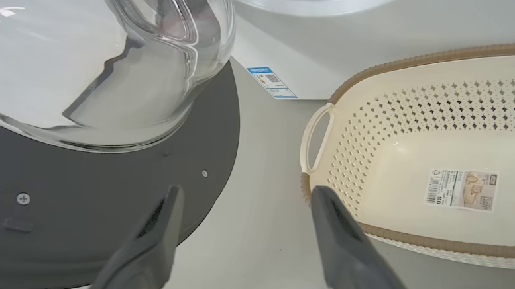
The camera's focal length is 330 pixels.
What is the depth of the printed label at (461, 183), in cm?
45.5
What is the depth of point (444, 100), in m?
0.45
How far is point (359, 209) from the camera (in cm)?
50.7
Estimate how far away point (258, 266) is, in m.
0.59
